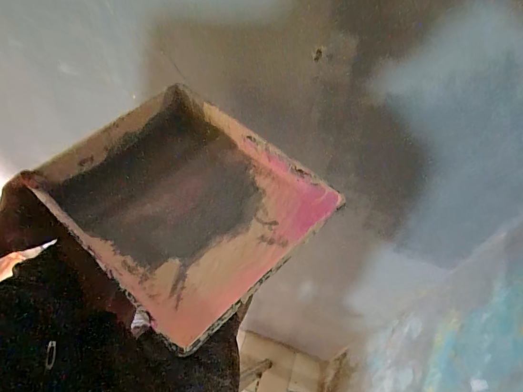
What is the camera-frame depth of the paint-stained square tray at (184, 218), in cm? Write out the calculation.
Edge pixels: (82, 141), (245, 303)
Physical size across the view ≈ 33.2 cm
Size in pixels = √((245 − 82)² + (303 − 141)²) = 230 px
Focal length ≈ 330 px
Distance = focal length × physical size / size in pixels = 330 × 33.2 / 230 = 47.6 cm
